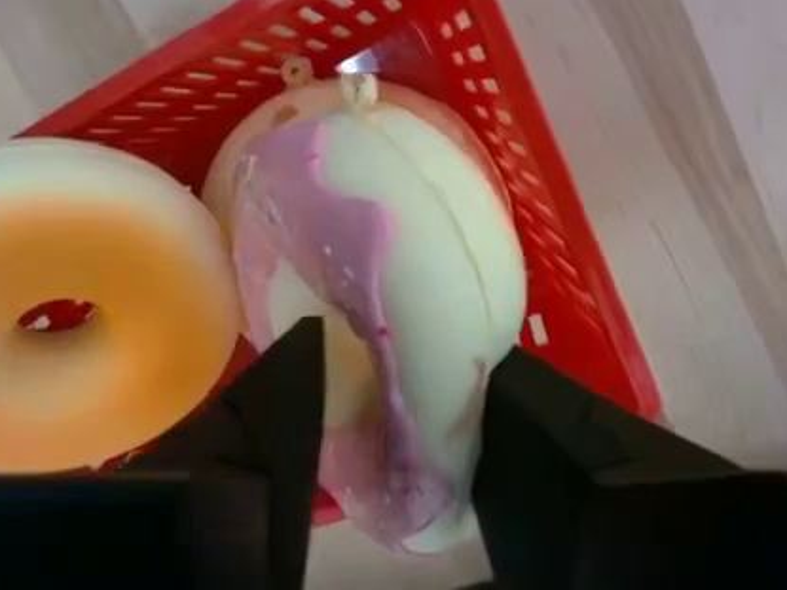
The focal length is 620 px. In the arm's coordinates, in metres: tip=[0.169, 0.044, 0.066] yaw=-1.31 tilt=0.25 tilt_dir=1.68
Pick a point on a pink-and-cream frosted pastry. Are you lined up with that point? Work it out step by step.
Pink-and-cream frosted pastry: at (380, 268)
Going straight down, the gripper lands at: (398, 347)
Error right in the picture ≈ 0.000 m
Error up in the picture ≈ 0.022 m
Picture right, in the arm's axes = (cos(yaw), sin(yaw)) = (cos(-1.31), sin(-1.31)) = (0.258, -0.966)
Picture up, in the arm's axes = (-sin(yaw), cos(yaw)) = (0.966, 0.258)
Move = error right × picture right + error up × picture up = 0.000 × (0.258, -0.966) + 0.022 × (0.966, 0.258) = (0.021, 0.006) m
New position = tip + move = (0.169, 0.044) + (0.021, 0.006) = (0.190, 0.050) m
Length of the move = √(0.021² + 0.006²) = 0.022 m
Lined up (within 0.02 m)? 0.022 ≥ 0.02, so no
